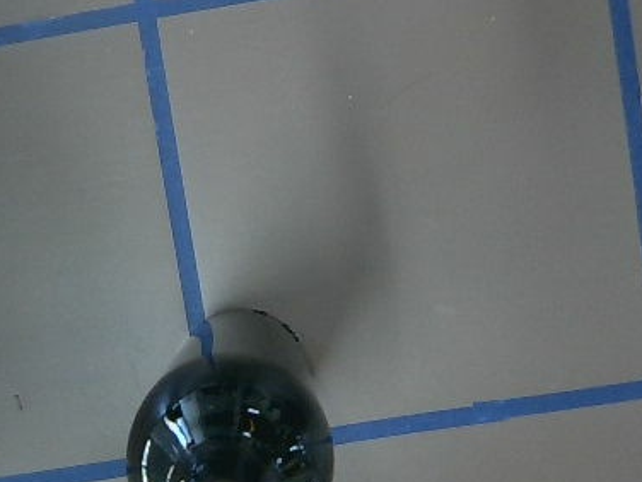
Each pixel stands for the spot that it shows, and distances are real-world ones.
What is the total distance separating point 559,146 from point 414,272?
10.0 centimetres

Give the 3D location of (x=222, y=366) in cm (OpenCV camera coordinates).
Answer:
(-3.5, 4.5, 28.1)

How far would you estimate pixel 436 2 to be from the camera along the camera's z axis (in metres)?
0.41

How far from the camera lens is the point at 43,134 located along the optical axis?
0.41 meters

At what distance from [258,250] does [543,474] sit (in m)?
0.19

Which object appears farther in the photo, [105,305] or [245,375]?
[105,305]

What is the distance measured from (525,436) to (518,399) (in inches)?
0.81

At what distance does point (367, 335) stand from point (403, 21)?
0.17 m

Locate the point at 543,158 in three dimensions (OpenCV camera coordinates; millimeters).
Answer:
(115, -43, 423)

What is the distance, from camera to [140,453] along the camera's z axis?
0.27 metres

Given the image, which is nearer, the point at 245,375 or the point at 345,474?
the point at 245,375

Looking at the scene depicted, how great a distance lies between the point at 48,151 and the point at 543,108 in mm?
261

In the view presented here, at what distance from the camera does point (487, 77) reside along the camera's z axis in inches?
16.50

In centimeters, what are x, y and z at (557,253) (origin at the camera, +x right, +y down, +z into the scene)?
(12.3, 0.7, 42.7)

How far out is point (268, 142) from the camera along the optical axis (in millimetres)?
415

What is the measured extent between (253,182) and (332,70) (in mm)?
71

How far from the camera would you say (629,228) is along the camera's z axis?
0.43 metres

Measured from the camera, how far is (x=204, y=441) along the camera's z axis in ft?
0.83

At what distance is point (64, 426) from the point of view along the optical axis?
1.378 feet

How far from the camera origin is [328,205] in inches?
16.51
